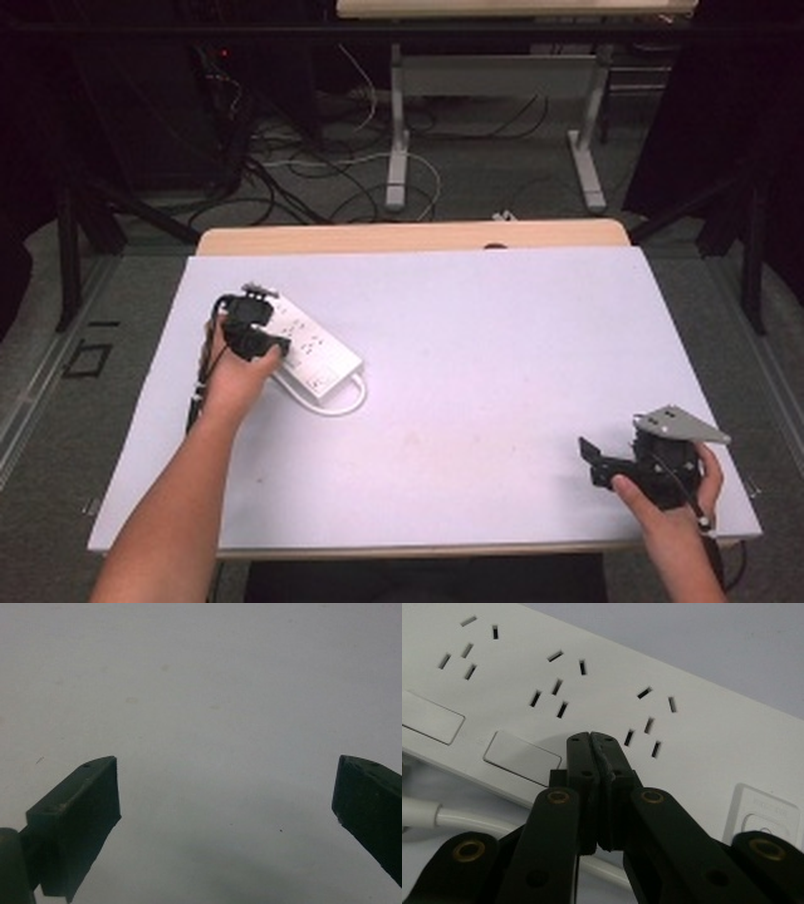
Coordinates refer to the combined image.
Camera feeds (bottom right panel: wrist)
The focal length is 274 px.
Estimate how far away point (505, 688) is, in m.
0.119
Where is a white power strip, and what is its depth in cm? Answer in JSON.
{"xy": [568, 685], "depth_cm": 12.1}
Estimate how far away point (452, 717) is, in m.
0.113
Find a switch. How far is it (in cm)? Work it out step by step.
Pixel: (520, 756)
Edges: (516, 773), (529, 744)
Apparent size = √((529 - 516)² + (773 - 744)²) = 32 px
True size ≈ 1.3 cm
Depth = focal length · true size / apparent size = 274 · 1.3 / 32 = 11.1 cm
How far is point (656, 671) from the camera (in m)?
0.127
